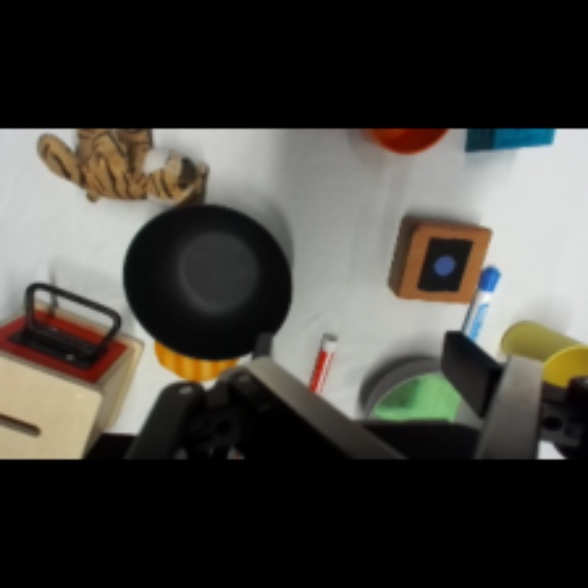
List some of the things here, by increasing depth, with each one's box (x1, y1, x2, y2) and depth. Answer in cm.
- tiger plush toy: [37, 129, 210, 205], 29.0 cm
- wooden toy toaster: [0, 284, 142, 459], 33.7 cm
- brown wooden box: [388, 218, 494, 304], 33.8 cm
- brown wooden box: [0, 302, 144, 459], 34.6 cm
- black bowl: [123, 207, 291, 362], 39.5 cm
- blue marker: [462, 268, 501, 341], 40.6 cm
- yellow cup: [501, 323, 588, 388], 41.4 cm
- red marker: [310, 336, 339, 394], 41.5 cm
- orange striped object: [155, 344, 239, 383], 41.8 cm
- green bowl: [365, 360, 462, 423], 44.0 cm

